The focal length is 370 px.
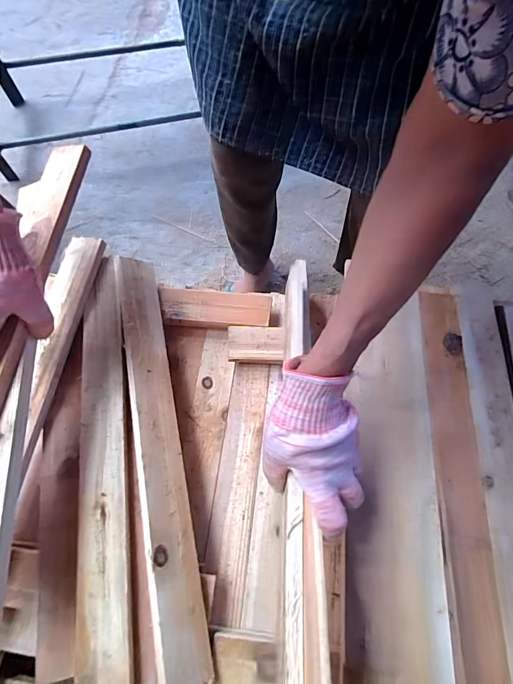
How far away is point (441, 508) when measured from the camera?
16.82 inches

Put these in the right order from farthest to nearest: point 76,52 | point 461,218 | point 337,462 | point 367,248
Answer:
point 76,52 → point 337,462 → point 367,248 → point 461,218

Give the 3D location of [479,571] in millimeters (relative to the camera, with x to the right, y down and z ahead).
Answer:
(231, 238, 405)

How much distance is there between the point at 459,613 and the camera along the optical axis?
38.9 cm

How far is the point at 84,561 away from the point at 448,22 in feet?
1.77

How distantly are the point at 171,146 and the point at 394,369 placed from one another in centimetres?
105.4

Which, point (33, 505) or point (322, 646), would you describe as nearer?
point (322, 646)

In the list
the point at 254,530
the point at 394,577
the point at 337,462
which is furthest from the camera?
the point at 254,530

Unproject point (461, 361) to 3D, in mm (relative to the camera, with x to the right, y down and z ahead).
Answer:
(269, 25, 495)

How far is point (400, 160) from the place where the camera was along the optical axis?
0.947 feet

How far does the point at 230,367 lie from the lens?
554mm

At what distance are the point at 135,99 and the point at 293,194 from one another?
0.70m

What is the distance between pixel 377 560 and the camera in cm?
40.9

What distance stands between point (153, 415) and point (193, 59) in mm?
478

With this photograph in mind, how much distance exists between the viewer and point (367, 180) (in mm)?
533

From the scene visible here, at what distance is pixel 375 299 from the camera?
307mm

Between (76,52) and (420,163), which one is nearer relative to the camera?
(420,163)

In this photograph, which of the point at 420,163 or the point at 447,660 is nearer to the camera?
the point at 420,163

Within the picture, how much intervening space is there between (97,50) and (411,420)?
70.33 inches

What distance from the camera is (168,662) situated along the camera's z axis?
366 millimetres

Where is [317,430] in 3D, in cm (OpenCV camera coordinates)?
(5.3, 7.7, 33.2)

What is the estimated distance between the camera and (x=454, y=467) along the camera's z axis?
1.454 ft

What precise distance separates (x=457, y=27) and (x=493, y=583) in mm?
484
